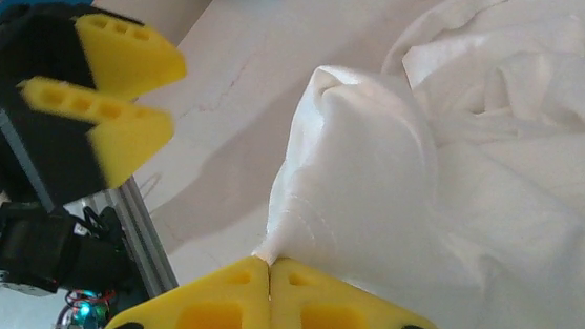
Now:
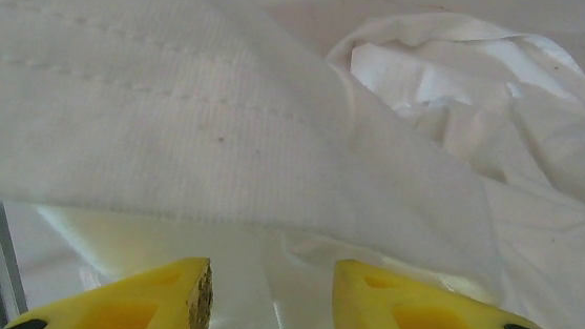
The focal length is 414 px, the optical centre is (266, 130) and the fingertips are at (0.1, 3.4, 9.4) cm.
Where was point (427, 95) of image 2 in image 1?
[487, 64]
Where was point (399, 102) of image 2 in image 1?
[460, 85]
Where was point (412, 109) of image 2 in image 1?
[475, 85]
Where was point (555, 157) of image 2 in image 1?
out of view
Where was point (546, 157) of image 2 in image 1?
out of view
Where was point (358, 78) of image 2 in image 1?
[413, 81]
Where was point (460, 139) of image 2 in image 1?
[525, 93]
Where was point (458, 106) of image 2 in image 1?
[512, 64]
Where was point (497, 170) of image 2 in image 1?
[569, 113]
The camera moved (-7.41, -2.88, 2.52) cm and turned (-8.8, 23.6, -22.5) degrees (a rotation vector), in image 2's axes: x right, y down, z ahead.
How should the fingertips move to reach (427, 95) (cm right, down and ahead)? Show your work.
Same point in image 1: (487, 64)
Lens distortion: small
Without the rotation = (487, 64) rotated by (8.8, -23.6, 22.5) degrees = (323, 61)
Shift in x = 323 − 427 = -104 px
Pixels from centre = 323 − 266 = 57 px
Depth = (focal length × move right − pixels from centre × move ahead) ÷ shift = (414 × (-7.41) − 57 × 2.52) ÷ (-104) = (-3067.74 − 143.64) ÷ (-104) = -3211.38 ÷ (-104) = 30.9 cm
Right of the camera = (x − centre x) × depth ÷ focal length = (427 − 266) × 30.9 ÷ 414 = 12.0 cm
Down from the camera = (y − centre y) × depth ÷ focal length = (95 − 130) × 30.9 ÷ 414 = -2.6 cm
Offset = (right, down, depth) − fingertips = (12.0, -2.6, 30.9) − (0.1, 3.4, 9.4) = (11.9, -6.0, 21.5) cm
If I closed now, would that point be between the fingertips? no
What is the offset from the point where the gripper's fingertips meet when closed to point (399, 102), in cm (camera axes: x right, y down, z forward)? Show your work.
Same point in image 1: (460, 85)
Lens distortion: small
Without the rotation = (460, 85) rotated by (8.8, -23.6, 22.5) degrees = (296, 68)
Shift in x = 296 − 399 = -103 px
Pixels from centre = 296 − 266 = 30 px
Depth = (focal length × move right − pixels from centre × move ahead) ÷ shift = (414 × (-7.41) − 30 × 2.52) ÷ (-103) = (-3067.74 − 75.6) ÷ (-103) = -3143.34 ÷ (-103) = 30.5 cm
Right of the camera = (x − centre x) × depth ÷ focal length = (399 − 266) × 30.5 ÷ 414 = 9.8 cm
Down from the camera = (y − centre y) × depth ÷ focal length = (102 − 130) × 30.5 ÷ 414 = -2.1 cm
Offset = (right, down, depth) − fingertips = (9.8, -2.1, 30.5) − (0.1, 3.4, 9.4) = (9.7, -5.5, 21.1) cm
If I closed now, would that point be between the fingertips? no
